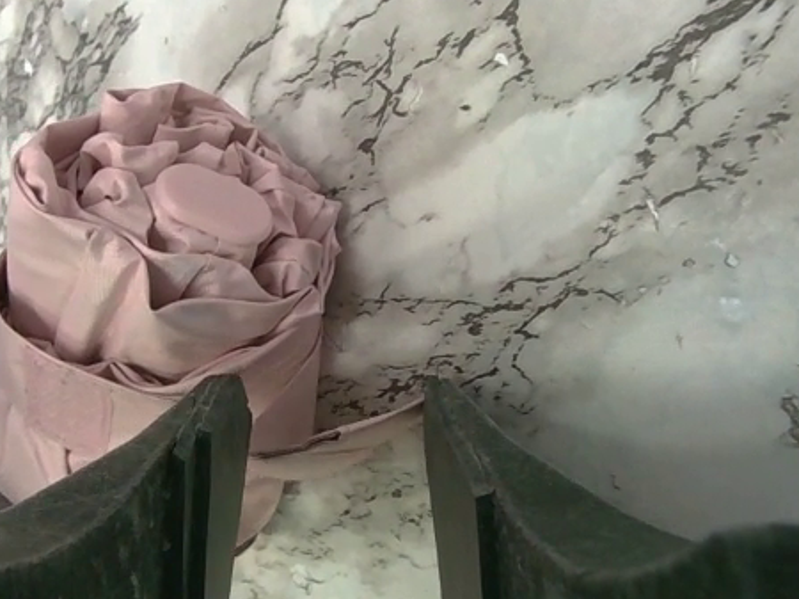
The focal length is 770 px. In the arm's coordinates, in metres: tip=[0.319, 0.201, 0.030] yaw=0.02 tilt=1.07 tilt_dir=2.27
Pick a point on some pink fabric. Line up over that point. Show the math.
Pink fabric: pixel (166, 265)
Going straight down, the gripper lands at: (401, 381)
Error right in the picture: about -0.010 m
Error up in the picture: about 0.026 m
Picture right, in the arm's axes = (cos(yaw), sin(yaw)) = (cos(0.02), sin(0.02)) = (1.000, 0.020)
Picture up, in the arm's axes = (-sin(yaw), cos(yaw)) = (-0.020, 1.000)
Move = error right * picture right + error up * picture up = -0.010 * (1.000, 0.020) + 0.026 * (-0.020, 1.000) = (-0.011, 0.026) m
Target = tip + move = (0.319, 0.201) + (-0.011, 0.026) = (0.308, 0.227) m
Length of the move = sqrt((-0.011)^2 + 0.026^2) = 0.028 m
Already lined up (within 0.02 m)? 0.028 >= 0.02, so no
